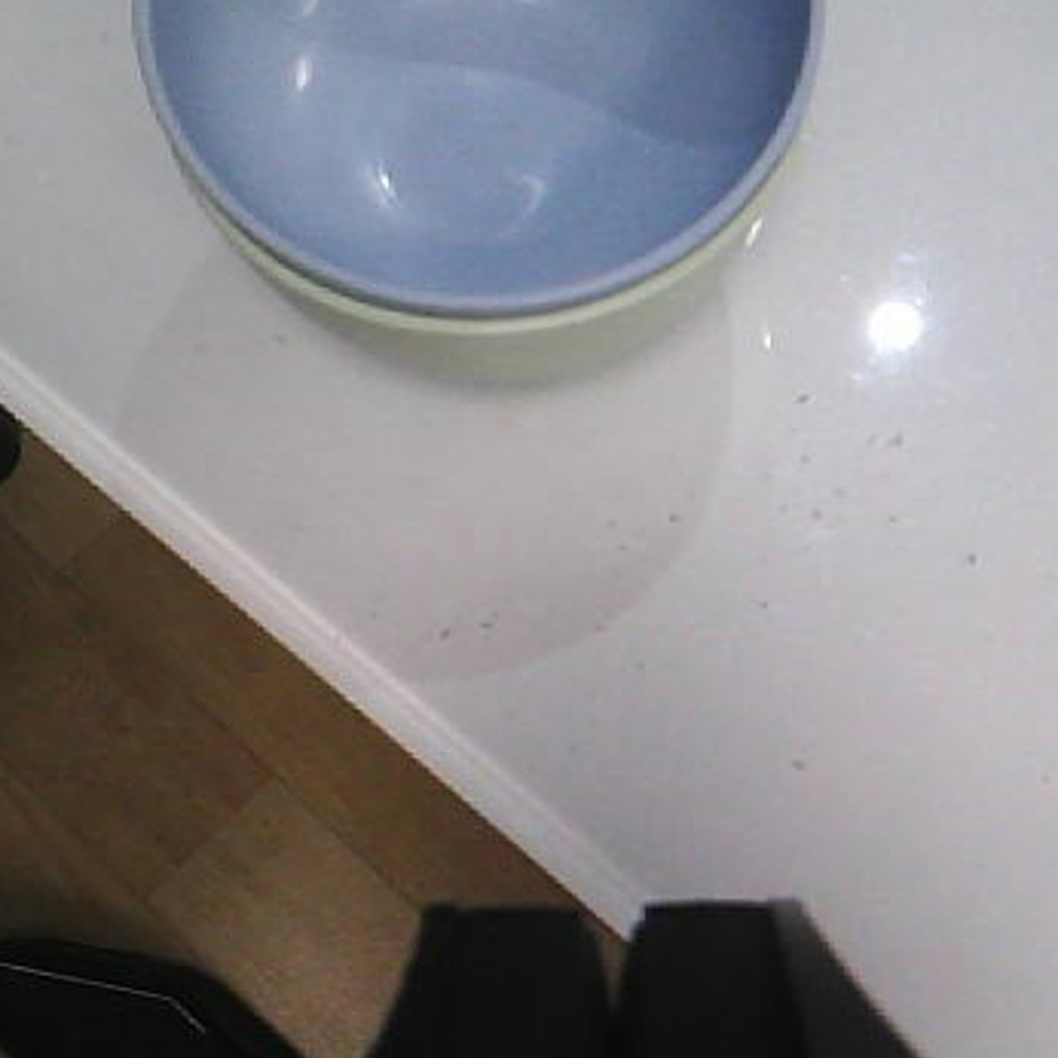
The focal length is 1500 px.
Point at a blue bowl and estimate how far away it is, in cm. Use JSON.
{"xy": [451, 114], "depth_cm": 36.4}
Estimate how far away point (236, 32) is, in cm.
33.1
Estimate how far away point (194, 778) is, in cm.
123.5
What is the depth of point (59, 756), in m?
1.25
